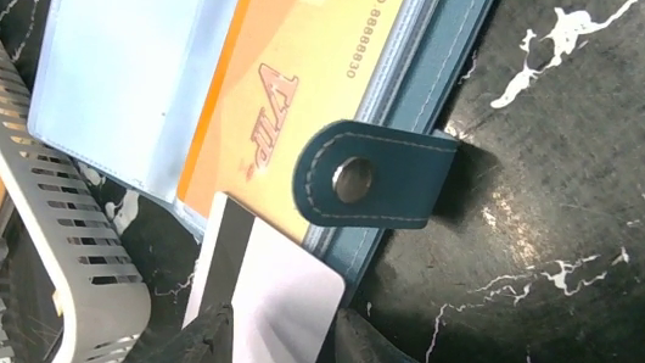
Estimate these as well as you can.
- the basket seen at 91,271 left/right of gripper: Left
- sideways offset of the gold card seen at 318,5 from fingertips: Right 1 centimeter
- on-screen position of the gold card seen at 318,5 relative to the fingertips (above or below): Above
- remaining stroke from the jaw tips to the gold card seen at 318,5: 6 centimeters
